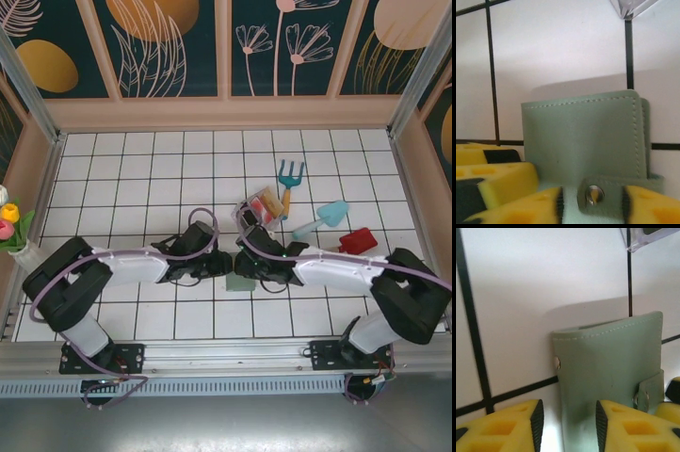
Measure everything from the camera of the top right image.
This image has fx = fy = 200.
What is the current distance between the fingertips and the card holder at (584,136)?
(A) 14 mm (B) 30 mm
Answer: (B) 30 mm
